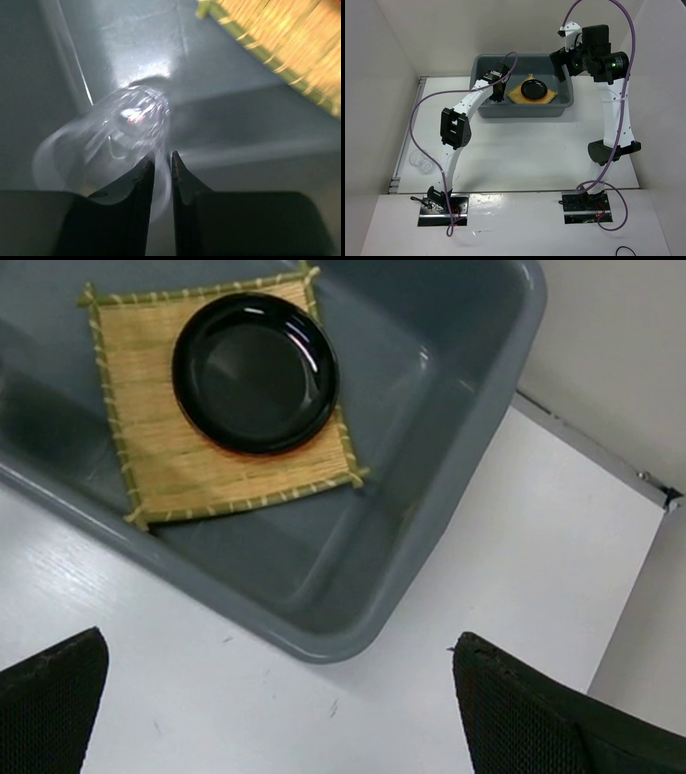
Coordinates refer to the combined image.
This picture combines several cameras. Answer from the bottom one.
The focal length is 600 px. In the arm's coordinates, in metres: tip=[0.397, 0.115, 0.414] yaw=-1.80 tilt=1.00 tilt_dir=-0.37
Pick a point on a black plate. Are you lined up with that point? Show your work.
Black plate: at (255, 372)
Going straight down, the gripper lands at: (205, 637)
Offset right in the image ≈ 0.039 m
Offset up in the image ≈ 0.243 m
Image right, in the arm's axes = (cos(yaw), sin(yaw)) = (cos(-1.80), sin(-1.80)) = (-0.227, -0.974)
Image up, in the arm's axes = (-sin(yaw), cos(yaw)) = (0.974, -0.227)
Move = offset right × image right + offset up × image up = 0.039 × (-0.227, -0.974) + 0.243 × (0.974, -0.227) = (0.228, -0.093) m
Target = tip + move = (0.397, 0.115) + (0.228, -0.093) = (0.625, 0.022) m
Distance to move = √(0.228² + (-0.093)²) = 0.246 m
Lined up (within 0.02 m)? 0.246 ≥ 0.02, so no
